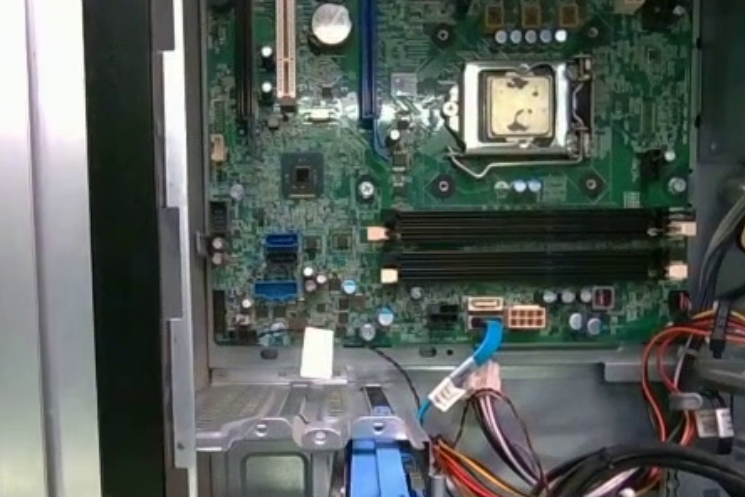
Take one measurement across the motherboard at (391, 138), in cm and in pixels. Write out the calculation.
True size: about 24.4 cm
Endpoints: (208, 138), (692, 138)
Size in pixels = 692 - 208 = 484 px
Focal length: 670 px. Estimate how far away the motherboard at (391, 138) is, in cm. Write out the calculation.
Distance from the camera = focal length * true size / size in pixels = 670 * 24.4 / 484 = 33.8 cm
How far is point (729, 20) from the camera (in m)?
0.32
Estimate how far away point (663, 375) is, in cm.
32.8
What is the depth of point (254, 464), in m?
0.36
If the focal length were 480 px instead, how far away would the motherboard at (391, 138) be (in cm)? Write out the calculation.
Distance from the camera = focal length * true size / size in pixels = 480 * 24.4 / 484 = 24.2 cm
